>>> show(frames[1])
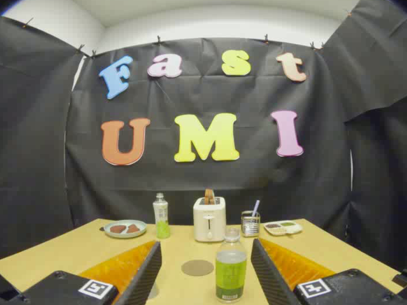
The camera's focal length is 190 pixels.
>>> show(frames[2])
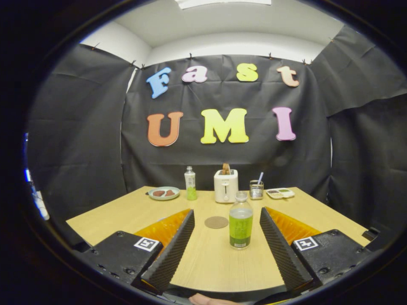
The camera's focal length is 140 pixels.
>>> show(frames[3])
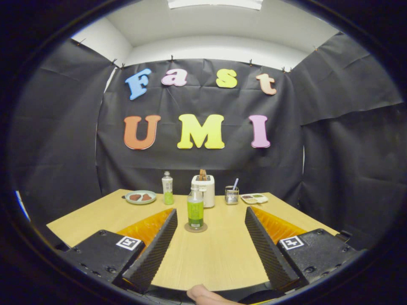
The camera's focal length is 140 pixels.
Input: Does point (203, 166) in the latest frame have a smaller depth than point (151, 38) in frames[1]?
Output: Yes.
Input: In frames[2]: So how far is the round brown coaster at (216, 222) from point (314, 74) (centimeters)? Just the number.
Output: 163.6
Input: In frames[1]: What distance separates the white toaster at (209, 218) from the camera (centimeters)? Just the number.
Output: 65.0
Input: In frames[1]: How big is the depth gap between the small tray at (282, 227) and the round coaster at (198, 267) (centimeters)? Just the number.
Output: 24.9
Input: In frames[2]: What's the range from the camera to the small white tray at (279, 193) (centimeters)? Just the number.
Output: 64.1
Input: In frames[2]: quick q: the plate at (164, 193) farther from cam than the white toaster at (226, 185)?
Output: Yes.
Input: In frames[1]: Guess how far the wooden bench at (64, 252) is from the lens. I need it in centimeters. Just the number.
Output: 40.3
